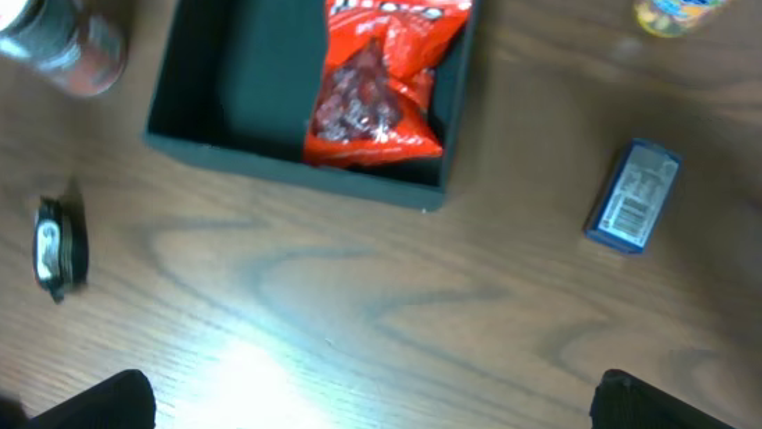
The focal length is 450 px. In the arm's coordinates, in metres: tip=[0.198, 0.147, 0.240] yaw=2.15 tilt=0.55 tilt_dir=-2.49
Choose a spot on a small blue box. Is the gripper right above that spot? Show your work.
Small blue box: at (627, 213)
Spot straight below the gripper: (388, 326)
Offset right in the picture: about 0.173 m
Offset up in the picture: about 0.083 m
Picture right, in the arm's axes = (cos(yaw), sin(yaw)) = (cos(2.15), sin(2.15)) = (-0.547, 0.837)
Picture up, in the arm's axes = (-sin(yaw), cos(yaw)) = (-0.837, -0.547)
Move = offset right * picture right + offset up * picture up = 0.173 * (-0.547, 0.837) + 0.083 * (-0.837, -0.547) = (-0.164, 0.099) m
Goal = tip + move = (0.198, 0.147) + (-0.164, 0.099) = (0.034, 0.246) m
Distance to move = sqrt((-0.164)^2 + 0.099^2) = 0.192 m
Lined up (within 0.02 m)? 0.192 >= 0.02, so no
